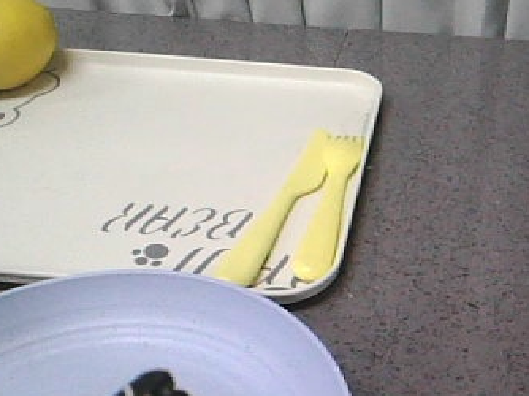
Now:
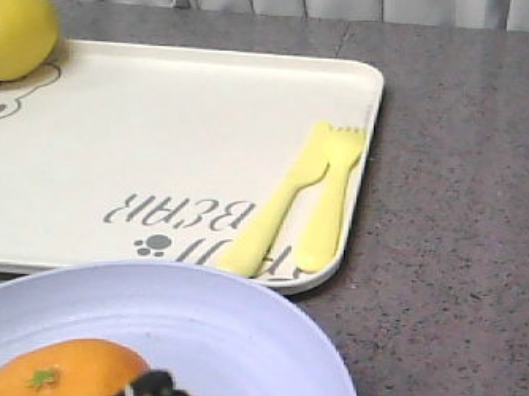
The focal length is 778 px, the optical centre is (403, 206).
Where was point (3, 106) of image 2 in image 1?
[2, 115]
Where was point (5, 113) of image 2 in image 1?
[3, 122]
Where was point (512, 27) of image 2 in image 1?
[510, 36]
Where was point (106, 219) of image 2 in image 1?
[104, 228]
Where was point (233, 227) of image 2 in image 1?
[231, 236]
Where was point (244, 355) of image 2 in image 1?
[242, 365]
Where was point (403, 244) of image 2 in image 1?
[400, 253]
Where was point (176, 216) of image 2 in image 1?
[174, 225]
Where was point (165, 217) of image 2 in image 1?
[163, 226]
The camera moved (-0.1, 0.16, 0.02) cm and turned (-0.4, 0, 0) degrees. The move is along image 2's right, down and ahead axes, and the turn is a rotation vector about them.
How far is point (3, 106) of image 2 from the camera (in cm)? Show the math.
Match in image 1: (2, 115)
Lens distortion: small
Without the rotation = (2, 115) rotated by (0.4, 0, 0) degrees = (2, 109)
Shift in y = 109 − 106 = 3 px, too small to triangulate
Estimated depth ≈ 55.1 cm
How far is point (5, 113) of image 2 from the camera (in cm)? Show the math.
Match in image 1: (3, 122)
Lens distortion: small
Without the rotation = (3, 122) rotated by (0.4, 0, 0) degrees = (3, 117)
Shift in y = 117 − 113 = 4 px, too small to triangulate
Estimated depth ≈ 54.5 cm
